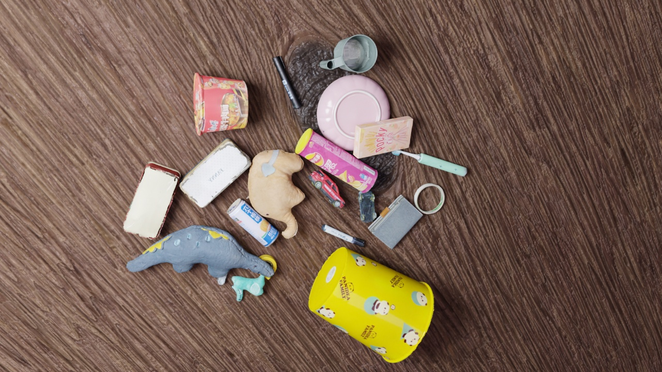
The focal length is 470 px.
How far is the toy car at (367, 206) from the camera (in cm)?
126.5
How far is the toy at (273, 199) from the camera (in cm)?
117.9
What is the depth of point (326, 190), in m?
1.197
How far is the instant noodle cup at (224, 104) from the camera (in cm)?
107.7
